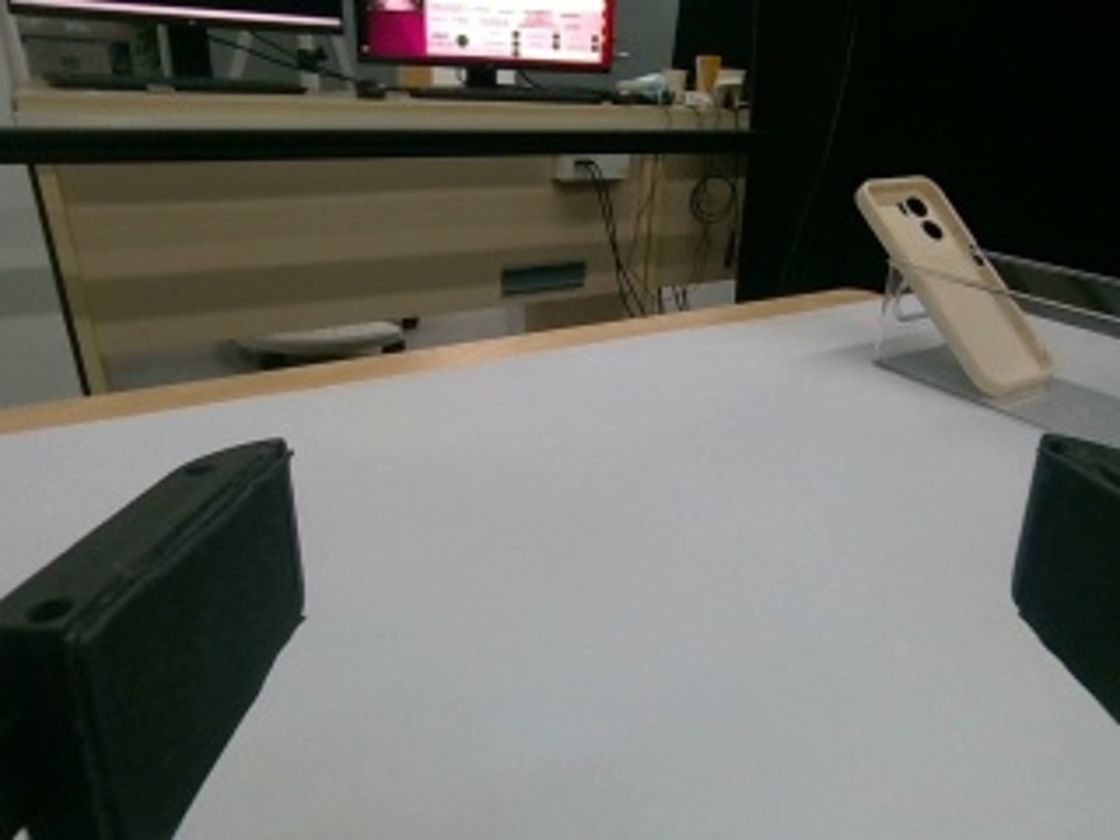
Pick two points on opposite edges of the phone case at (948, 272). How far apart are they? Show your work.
True size ≈ 17.0 cm
Edges: (888, 180), (1024, 388)
Size in pixels = √((1024 - 888)² + (388 - 180)²) = 249 px
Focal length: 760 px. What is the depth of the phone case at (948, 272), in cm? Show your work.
Distance = focal length · true size / size in pixels = 760 · 17.0 / 249 = 51.9 cm
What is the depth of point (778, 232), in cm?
159.6
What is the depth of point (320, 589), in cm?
27.2
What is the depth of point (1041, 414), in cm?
44.9
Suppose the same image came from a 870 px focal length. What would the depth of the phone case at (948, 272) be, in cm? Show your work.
Distance = focal length · true size / size in pixels = 870 · 17.0 / 249 = 59.4 cm
